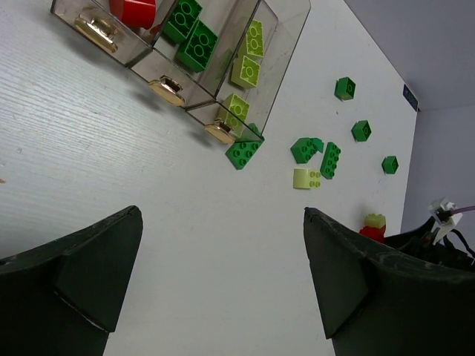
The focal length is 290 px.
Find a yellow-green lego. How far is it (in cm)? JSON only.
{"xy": [306, 178], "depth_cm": 48.1}
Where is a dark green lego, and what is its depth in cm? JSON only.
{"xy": [332, 153], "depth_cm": 53.9}
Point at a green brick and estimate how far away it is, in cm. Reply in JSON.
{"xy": [195, 52], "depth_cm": 34.4}
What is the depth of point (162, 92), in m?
0.30
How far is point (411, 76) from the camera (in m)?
0.74
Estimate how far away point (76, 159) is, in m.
0.28
